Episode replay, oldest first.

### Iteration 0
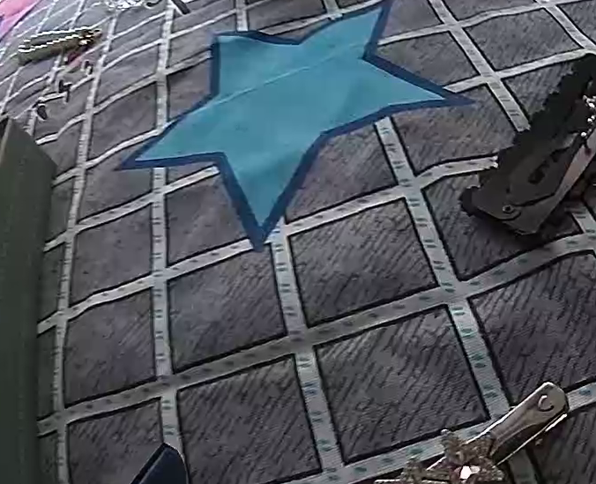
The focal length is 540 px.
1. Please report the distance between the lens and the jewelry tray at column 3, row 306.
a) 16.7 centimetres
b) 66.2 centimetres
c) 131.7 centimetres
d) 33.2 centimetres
a) 16.7 centimetres
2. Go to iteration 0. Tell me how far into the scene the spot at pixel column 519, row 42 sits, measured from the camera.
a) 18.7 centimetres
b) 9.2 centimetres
a) 18.7 centimetres

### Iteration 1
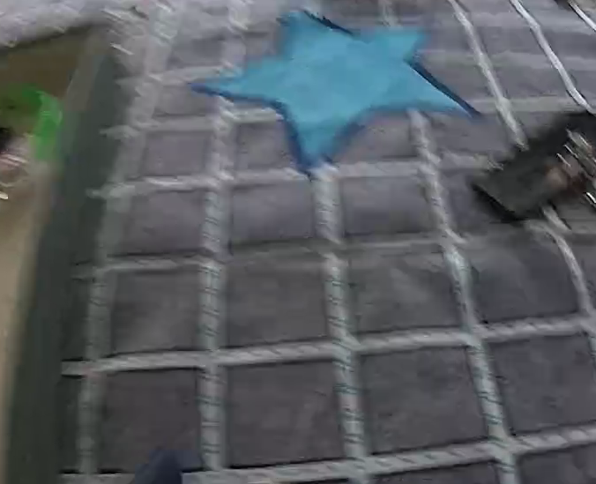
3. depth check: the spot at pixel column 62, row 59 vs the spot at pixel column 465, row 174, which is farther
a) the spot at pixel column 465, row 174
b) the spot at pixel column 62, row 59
b) the spot at pixel column 62, row 59

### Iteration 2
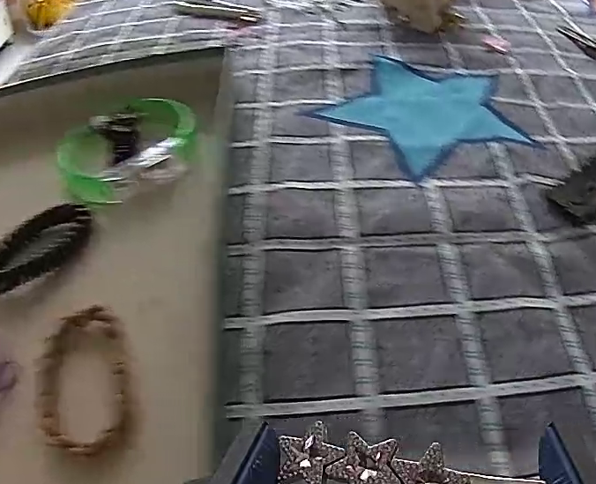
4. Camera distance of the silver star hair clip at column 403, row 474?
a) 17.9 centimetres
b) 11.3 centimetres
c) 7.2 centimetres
b) 11.3 centimetres
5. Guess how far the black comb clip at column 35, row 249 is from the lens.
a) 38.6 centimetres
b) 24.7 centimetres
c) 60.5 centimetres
b) 24.7 centimetres

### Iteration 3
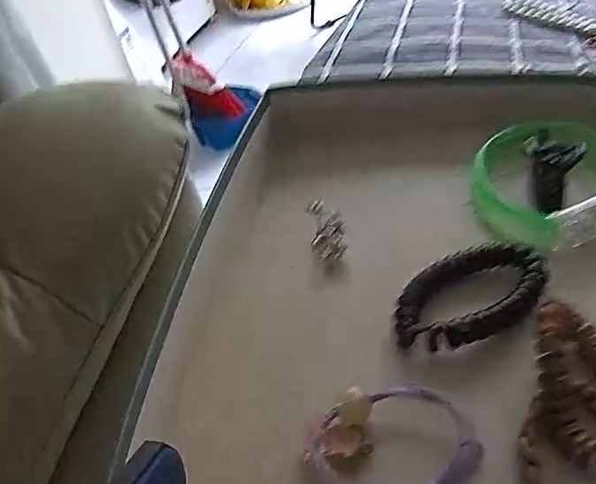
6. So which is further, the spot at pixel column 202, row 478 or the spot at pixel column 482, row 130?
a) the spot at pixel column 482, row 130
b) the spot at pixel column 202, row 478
a) the spot at pixel column 482, row 130
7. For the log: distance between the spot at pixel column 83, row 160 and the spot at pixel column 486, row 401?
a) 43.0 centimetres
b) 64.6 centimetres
a) 43.0 centimetres
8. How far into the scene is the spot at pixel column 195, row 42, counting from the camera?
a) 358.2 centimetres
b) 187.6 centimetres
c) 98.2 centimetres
b) 187.6 centimetres

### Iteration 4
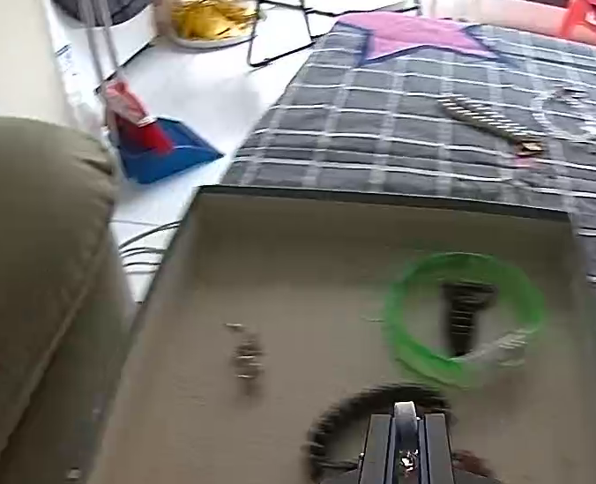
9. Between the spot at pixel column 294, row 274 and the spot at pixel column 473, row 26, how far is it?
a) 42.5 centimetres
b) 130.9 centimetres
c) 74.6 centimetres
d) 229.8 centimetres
a) 42.5 centimetres
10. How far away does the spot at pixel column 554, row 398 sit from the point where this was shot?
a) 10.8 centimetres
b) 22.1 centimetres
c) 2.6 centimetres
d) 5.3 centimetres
b) 22.1 centimetres
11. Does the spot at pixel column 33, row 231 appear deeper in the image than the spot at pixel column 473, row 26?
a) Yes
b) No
b) No

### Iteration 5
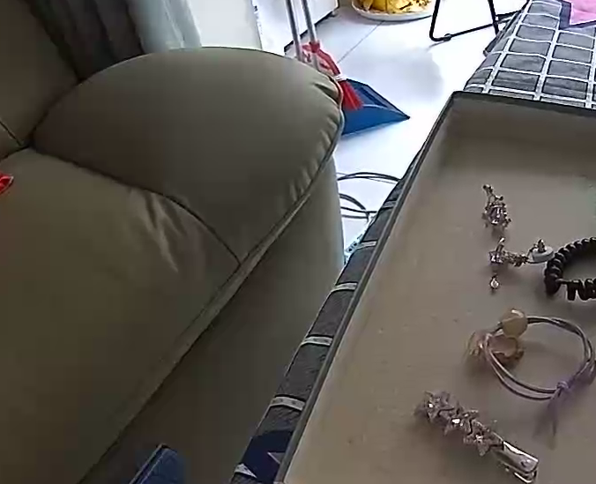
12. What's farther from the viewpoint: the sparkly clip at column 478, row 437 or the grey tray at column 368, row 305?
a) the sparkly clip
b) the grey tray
b) the grey tray
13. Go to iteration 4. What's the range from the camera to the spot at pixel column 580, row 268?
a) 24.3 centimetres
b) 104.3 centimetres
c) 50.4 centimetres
a) 24.3 centimetres
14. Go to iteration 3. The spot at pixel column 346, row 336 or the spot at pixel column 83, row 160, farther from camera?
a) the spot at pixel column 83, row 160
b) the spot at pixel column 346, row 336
a) the spot at pixel column 83, row 160
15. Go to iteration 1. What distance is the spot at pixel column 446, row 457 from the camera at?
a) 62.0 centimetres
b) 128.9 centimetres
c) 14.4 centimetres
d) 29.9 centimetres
c) 14.4 centimetres
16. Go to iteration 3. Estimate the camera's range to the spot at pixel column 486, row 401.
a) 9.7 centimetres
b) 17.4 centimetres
b) 17.4 centimetres
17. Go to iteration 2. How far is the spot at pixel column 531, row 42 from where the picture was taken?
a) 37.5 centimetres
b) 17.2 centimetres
a) 37.5 centimetres
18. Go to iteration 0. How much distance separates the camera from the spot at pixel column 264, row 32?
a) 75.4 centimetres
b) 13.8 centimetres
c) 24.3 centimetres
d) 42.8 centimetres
c) 24.3 centimetres
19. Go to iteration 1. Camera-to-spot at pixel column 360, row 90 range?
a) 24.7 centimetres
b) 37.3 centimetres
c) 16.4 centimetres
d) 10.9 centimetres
a) 24.7 centimetres
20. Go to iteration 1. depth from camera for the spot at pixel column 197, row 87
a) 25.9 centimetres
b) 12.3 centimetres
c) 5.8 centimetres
a) 25.9 centimetres
